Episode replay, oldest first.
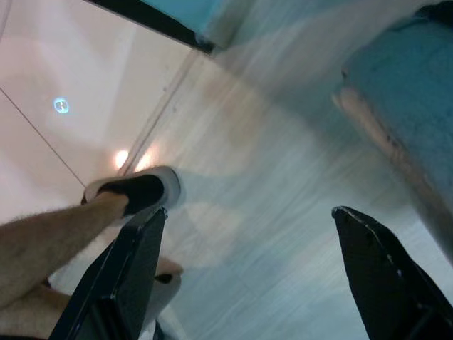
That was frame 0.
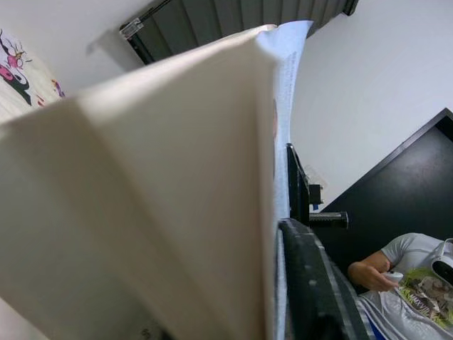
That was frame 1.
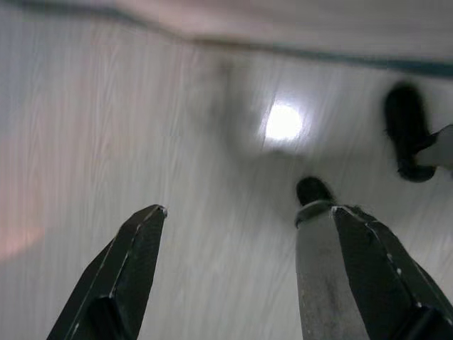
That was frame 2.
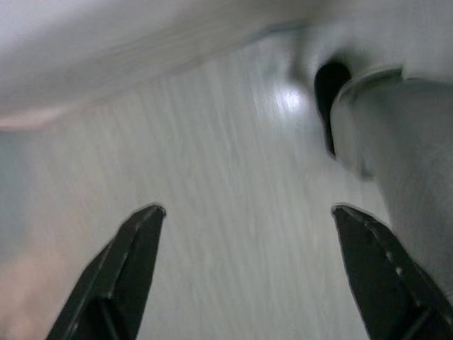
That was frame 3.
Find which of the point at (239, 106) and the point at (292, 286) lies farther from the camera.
The point at (292, 286)
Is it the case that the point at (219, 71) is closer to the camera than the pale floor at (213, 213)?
Yes
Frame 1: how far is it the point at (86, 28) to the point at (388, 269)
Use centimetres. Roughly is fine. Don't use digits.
One hundred thirty-five centimetres
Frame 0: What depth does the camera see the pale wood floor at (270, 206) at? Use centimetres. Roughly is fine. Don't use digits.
Fifty-one centimetres
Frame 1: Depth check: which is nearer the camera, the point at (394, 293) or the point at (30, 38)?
The point at (30, 38)
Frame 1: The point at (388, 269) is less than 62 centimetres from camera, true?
No
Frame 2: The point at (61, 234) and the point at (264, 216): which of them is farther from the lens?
The point at (61, 234)
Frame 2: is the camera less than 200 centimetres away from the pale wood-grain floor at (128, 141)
Yes
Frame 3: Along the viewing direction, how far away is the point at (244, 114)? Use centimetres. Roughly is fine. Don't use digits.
Sixty-three centimetres
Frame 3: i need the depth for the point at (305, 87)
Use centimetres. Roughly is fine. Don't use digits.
Fifty-nine centimetres
